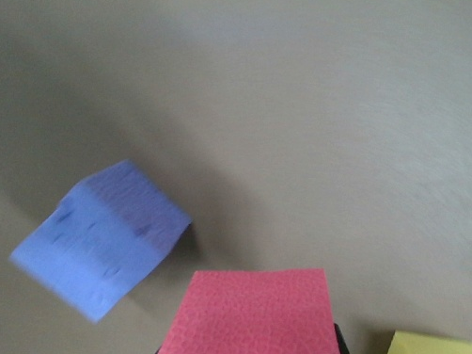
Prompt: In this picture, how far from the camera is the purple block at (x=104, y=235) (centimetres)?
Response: 18.7 centimetres

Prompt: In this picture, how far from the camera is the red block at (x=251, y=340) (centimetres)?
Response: 12.2 centimetres

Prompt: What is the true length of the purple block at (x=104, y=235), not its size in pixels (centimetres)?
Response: 8.3 centimetres

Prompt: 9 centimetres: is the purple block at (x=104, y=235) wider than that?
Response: no

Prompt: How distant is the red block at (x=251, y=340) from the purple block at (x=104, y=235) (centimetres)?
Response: 10.8 centimetres

